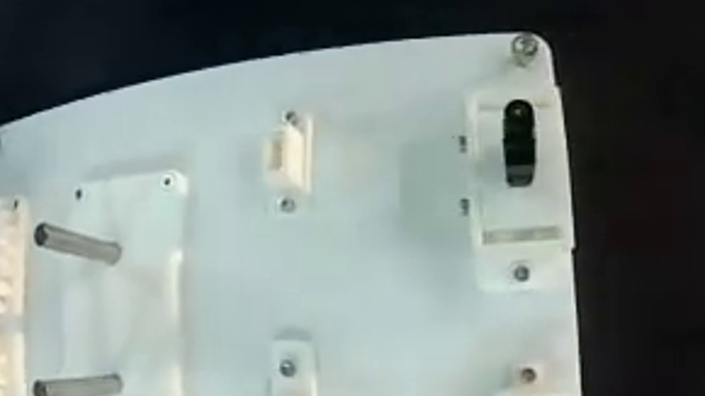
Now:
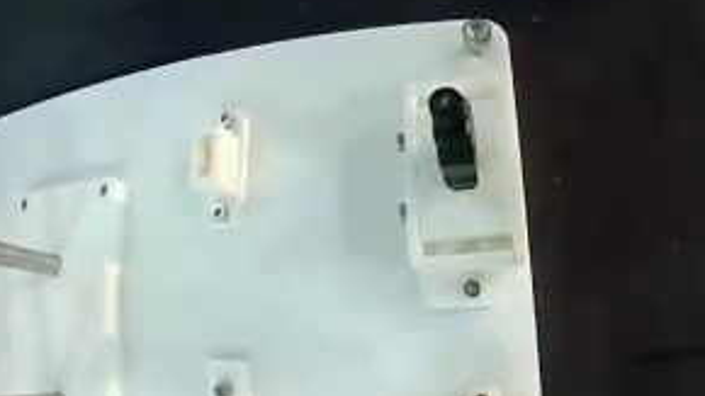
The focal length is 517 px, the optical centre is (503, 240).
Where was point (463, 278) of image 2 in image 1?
[514, 264]
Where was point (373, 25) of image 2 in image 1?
[426, 35]
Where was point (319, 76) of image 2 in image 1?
[378, 81]
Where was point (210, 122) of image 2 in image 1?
[275, 120]
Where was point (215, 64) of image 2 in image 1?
[274, 66]
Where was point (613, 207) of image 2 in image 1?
[643, 205]
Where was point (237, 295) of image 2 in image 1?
[302, 280]
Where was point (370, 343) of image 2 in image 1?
[429, 323]
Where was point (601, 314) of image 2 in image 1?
[633, 299]
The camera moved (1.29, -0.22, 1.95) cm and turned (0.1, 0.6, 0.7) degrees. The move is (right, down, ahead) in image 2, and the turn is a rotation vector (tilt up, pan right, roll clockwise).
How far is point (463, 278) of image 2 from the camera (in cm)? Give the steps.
Match in image 1: (514, 264)
Lens distortion: small
Corrected for the turn = (514, 264) rotated by (-0.1, -0.6, -0.7) degrees = (509, 265)
Parallax in x = 509 − 463 = 46 px
Pixels from centre = 509 − 503 = 6 px
Depth = (focal length × move right − pixels from centre × move ahead) / parallax = (517 × 1.29 − 6 × 1.95) / 46 = (666.93 − 11.7) / 46 = 655.23 / 46 = 14.2 cm
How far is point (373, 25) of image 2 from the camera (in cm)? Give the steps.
Match in image 1: (426, 35)
Lens distortion: too large to triangulate
Depth by eye ≈ 16.5 cm
